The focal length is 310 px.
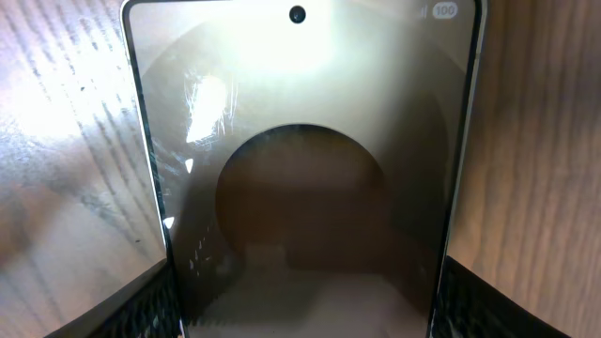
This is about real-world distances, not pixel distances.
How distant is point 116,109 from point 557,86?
8.73 inches

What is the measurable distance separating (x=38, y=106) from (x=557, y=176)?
279mm

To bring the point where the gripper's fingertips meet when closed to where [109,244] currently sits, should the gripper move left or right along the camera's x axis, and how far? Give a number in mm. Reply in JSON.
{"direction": "left", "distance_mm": 111}

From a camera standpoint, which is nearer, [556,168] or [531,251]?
[556,168]

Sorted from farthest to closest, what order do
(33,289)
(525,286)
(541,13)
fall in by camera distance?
(525,286), (33,289), (541,13)

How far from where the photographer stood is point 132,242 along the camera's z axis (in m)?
0.175

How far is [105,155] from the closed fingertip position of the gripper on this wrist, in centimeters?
12.1

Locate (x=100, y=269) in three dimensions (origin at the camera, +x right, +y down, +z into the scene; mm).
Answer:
(-121, 60, 181)

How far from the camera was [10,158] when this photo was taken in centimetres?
15.0

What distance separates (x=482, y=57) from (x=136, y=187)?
0.187 meters

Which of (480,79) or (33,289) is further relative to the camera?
(33,289)

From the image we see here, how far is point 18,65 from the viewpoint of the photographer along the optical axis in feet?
0.438

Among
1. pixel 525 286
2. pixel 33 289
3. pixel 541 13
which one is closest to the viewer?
pixel 541 13

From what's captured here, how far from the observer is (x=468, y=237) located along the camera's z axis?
192mm

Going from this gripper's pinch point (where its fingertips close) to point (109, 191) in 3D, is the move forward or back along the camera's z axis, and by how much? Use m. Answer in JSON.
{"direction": "forward", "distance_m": 0.065}

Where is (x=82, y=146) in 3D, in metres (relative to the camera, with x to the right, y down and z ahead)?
(-0.110, -0.011, 0.150)

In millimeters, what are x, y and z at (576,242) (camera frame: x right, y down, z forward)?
(182, 49, 201)

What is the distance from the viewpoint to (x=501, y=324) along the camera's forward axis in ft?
0.242

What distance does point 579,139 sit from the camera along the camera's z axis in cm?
17.0

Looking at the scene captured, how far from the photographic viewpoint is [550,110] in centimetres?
16.1

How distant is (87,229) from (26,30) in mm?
101

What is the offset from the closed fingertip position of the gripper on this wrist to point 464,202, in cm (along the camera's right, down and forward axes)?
(9.8, -1.4, 8.7)

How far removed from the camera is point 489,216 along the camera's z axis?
0.614 ft

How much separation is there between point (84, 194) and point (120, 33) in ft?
0.284

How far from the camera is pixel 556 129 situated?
0.546 ft

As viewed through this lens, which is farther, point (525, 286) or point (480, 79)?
point (525, 286)
